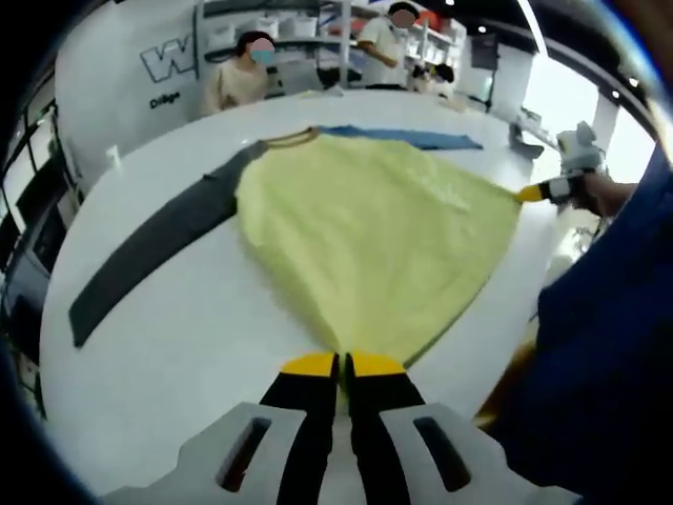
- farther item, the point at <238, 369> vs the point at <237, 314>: The point at <237, 314>.
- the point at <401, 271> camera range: 178 millimetres.
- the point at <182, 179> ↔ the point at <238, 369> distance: 362 millimetres.
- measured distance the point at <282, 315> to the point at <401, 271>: 100 millimetres.
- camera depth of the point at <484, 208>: 258 millimetres.
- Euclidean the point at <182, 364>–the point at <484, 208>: 376 millimetres.
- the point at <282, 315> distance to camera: 164 millimetres.
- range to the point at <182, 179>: 319 millimetres.
